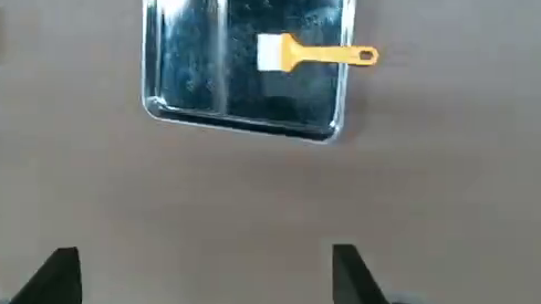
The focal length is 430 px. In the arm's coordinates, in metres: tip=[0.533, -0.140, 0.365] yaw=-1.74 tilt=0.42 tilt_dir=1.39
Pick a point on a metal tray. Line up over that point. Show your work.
Metal tray: pixel (208, 8)
Going straight down, the gripper lands at: (357, 112)
Gap right in the image ~ -0.184 m
Gap up in the image ~ 0.124 m
Image right, in the arm's axes = (cos(yaw), sin(yaw)) = (cos(-1.74), sin(-1.74)) = (-0.168, -0.986)
Image up, in the arm's axes = (-sin(yaw), cos(yaw)) = (0.986, -0.168)
Move = gap right * image right + gap up * image up = -0.184 * (-0.168, -0.986) + 0.124 * (0.986, -0.168) = (0.153, 0.161) m
Goal = tip + move = (0.533, -0.140) + (0.153, 0.161) = (0.686, 0.021) m
Distance to move = sqrt(0.153**2 + 0.161**2) = 0.222 m
Lined up before the move (within 0.02 m)? 0.222 >= 0.02, so no
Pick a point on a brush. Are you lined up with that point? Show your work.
Brush: pixel (280, 52)
Going straight down, the gripper lands at: (357, 112)
Gap right in the image ~ -0.089 m
Gap up in the image ~ 0.068 m
Image right, in the arm's axes = (cos(yaw), sin(yaw)) = (cos(-1.74), sin(-1.74)) = (-0.168, -0.986)
Image up, in the arm's axes = (-sin(yaw), cos(yaw)) = (0.986, -0.168)
Move = gap right * image right + gap up * image up = -0.089 * (-0.168, -0.986) + 0.068 * (0.986, -0.168) = (0.082, 0.076) m
Goal = tip + move = (0.533, -0.140) + (0.082, 0.076) = (0.615, -0.064) m
Distance to move = sqrt(0.082**2 + 0.076**2) = 0.112 m
Lined up (within 0.02 m)? 0.112 >= 0.02, so no
